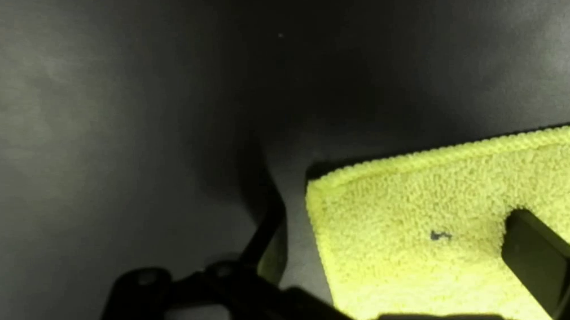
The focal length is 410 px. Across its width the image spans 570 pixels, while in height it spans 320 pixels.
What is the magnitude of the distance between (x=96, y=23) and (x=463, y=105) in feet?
0.392

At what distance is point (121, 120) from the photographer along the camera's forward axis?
143 mm

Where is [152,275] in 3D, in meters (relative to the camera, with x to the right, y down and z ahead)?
(-0.033, 0.029, 0.107)

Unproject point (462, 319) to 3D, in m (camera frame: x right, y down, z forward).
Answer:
(0.041, 0.037, 0.093)

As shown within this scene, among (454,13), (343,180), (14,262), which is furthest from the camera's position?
(14,262)

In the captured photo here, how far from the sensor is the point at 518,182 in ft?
0.475

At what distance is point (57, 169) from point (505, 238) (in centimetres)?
16.6

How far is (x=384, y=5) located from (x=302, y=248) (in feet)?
0.312

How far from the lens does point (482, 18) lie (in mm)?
126

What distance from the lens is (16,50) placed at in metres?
0.133

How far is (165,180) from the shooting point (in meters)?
0.153

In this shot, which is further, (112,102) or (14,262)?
(14,262)

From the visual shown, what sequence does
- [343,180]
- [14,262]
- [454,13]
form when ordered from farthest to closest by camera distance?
[14,262] → [343,180] → [454,13]

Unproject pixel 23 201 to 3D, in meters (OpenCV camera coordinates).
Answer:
(-0.094, 0.015, 0.157)

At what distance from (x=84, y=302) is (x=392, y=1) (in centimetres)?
16.8

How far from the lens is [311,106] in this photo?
0.139 metres

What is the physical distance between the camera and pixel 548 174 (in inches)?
5.64

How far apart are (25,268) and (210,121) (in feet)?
0.327

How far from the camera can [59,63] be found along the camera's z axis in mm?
135

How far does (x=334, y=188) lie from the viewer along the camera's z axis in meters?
0.148

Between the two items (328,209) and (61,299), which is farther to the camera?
(61,299)

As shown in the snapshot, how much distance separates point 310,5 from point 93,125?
0.082 meters

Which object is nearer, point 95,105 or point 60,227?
point 95,105
